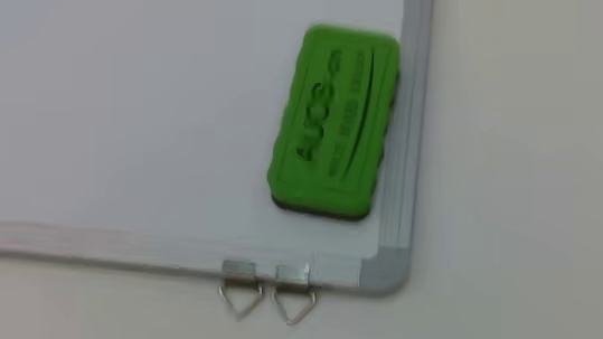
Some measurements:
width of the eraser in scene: 5.9cm
